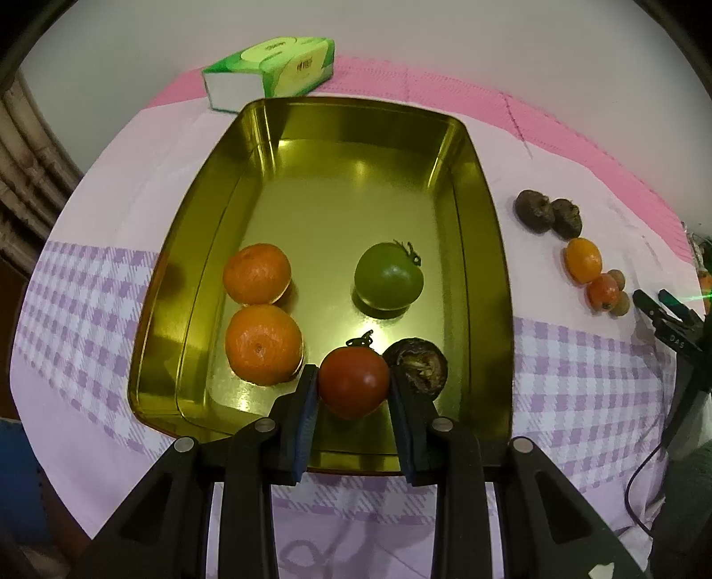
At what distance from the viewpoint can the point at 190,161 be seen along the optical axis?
0.661 ft

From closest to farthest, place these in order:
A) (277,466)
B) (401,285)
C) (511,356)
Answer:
(277,466) → (511,356) → (401,285)

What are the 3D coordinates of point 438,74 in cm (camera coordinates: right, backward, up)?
(13.1, -29.8, 35.4)

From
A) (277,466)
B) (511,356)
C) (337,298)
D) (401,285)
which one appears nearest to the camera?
(277,466)

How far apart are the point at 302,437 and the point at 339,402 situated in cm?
2.9

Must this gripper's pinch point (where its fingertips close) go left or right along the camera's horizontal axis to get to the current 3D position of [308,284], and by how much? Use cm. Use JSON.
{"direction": "left", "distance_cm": 2.7}

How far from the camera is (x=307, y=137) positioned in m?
0.207

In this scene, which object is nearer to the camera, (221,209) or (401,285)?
(401,285)

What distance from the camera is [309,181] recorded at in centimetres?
19.4

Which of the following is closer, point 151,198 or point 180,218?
point 180,218

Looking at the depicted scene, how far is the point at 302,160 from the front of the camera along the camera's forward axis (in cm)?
20.2

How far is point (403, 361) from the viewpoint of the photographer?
13.2 centimetres

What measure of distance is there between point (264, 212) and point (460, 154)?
6.05 inches

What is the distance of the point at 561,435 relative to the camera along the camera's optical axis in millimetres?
139

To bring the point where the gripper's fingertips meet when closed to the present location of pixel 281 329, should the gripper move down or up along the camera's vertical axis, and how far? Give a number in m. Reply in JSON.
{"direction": "up", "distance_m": 0.023}

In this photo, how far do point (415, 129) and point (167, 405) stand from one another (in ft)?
0.862

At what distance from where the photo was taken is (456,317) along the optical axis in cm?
16.5

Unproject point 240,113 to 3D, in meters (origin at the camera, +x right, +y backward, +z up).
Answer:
(-0.087, -0.159, 0.145)

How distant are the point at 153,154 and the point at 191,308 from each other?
0.215 m

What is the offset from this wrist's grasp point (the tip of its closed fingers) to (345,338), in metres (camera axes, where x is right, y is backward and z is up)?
(-0.004, -0.025, 0.015)

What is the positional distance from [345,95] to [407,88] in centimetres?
8.8

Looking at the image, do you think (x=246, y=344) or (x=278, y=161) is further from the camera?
(x=278, y=161)

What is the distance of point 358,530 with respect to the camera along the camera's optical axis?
0.116m

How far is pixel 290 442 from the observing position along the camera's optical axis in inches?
2.82

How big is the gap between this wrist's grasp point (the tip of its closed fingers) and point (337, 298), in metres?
0.051

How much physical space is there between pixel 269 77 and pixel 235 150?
0.100 metres

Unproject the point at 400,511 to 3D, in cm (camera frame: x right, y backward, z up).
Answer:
(2.6, -12.1, -11.8)
